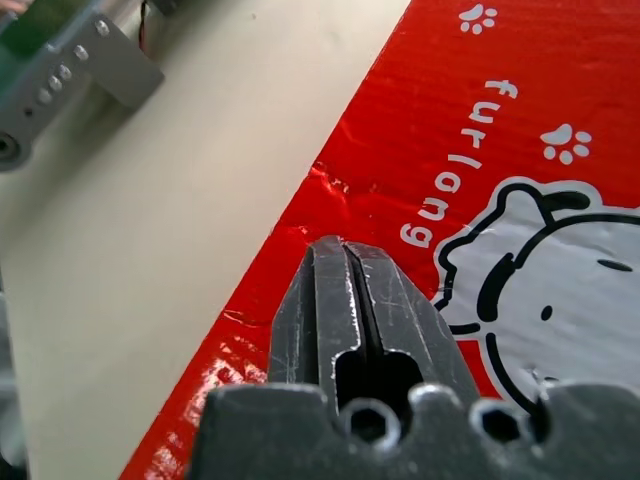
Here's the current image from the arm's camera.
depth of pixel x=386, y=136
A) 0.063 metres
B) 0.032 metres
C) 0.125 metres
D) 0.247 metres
C) 0.125 metres
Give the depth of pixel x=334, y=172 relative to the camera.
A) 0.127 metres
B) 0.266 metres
A) 0.127 metres
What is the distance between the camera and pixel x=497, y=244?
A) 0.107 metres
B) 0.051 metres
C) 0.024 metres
A) 0.107 metres
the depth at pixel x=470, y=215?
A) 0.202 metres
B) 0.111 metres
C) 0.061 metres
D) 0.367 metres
B) 0.111 metres
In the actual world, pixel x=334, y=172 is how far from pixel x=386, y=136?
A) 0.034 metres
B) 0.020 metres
B) 0.020 metres
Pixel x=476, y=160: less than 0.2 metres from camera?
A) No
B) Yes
B) Yes
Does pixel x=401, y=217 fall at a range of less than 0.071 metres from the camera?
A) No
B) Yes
A) No
